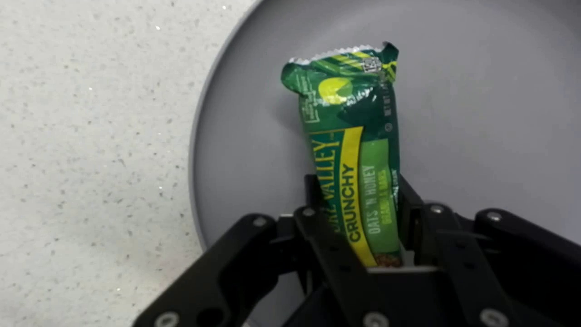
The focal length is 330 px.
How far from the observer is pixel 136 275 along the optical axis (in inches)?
7.93

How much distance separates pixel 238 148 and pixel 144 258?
0.290ft

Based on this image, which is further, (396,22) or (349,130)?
(396,22)

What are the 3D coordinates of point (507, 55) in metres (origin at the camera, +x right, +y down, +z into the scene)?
(0.124, -0.063, 0.192)

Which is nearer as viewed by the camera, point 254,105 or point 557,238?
point 557,238

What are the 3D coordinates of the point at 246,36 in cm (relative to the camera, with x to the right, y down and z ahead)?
(-2.5, -6.9, 18.1)

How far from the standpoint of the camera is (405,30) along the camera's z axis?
188 mm

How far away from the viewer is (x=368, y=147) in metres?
0.143

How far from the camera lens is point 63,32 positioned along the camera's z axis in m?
0.181

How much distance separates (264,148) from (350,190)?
6.4cm

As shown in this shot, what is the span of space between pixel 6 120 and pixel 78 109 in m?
0.040

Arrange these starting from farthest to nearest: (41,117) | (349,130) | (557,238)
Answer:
1. (41,117)
2. (349,130)
3. (557,238)

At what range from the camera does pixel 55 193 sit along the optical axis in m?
0.192

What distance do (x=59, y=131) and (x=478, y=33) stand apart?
24.4 cm

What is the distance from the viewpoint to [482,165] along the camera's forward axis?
20.0 centimetres

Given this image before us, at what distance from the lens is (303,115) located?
14.6 centimetres

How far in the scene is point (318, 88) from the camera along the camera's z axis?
0.463ft

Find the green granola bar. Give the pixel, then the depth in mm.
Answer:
[351,131], 141 mm
